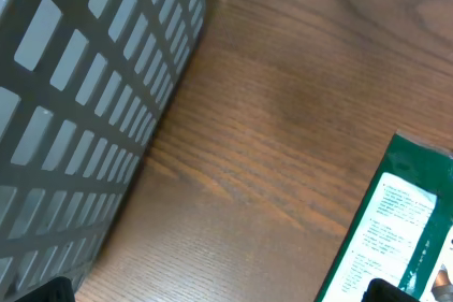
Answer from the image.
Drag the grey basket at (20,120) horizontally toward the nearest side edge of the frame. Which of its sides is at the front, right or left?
left
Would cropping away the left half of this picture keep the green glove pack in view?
yes
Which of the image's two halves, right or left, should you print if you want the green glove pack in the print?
right
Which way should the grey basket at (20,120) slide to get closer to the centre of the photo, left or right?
right
